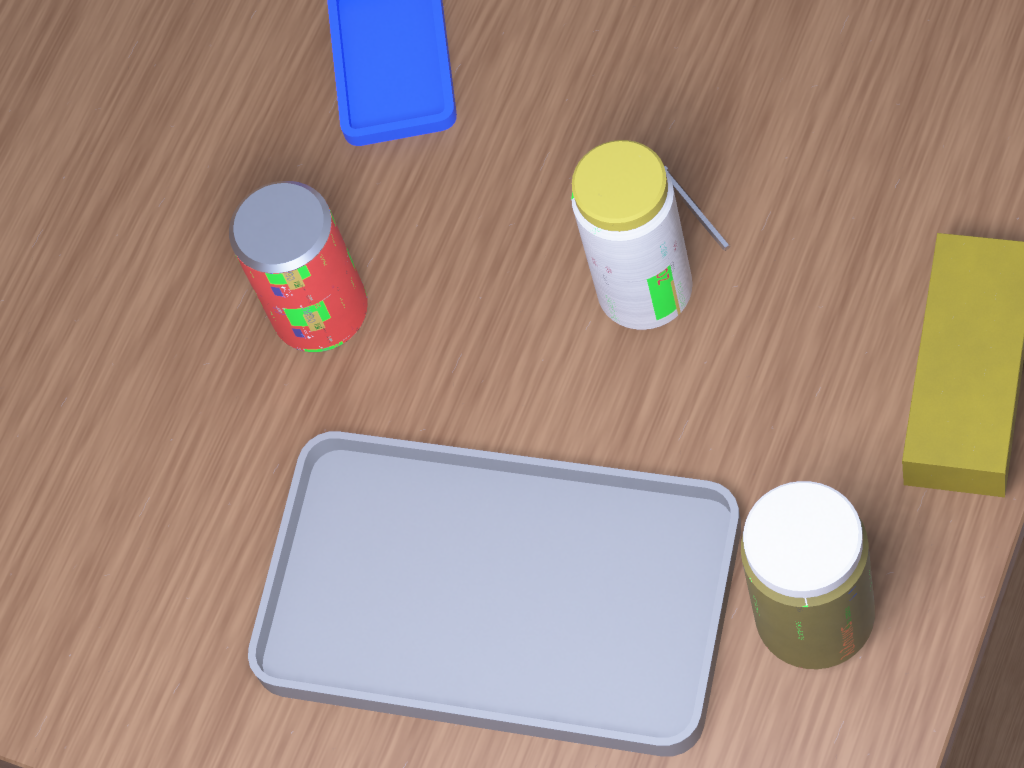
(1) From this vantage point, how far off is the block at pixel x=968, y=368?
Solution: 170 cm
(2) Could you tell me how far apart the hex key at pixel x=698, y=213 and pixel x=879, y=519 really are?
Solution: 25 cm
(3) From the camera, how far is the hex key at pixel x=698, y=213?
Solution: 181 cm
(4) distance from camera to pixel x=325, y=762?
Solution: 169 cm
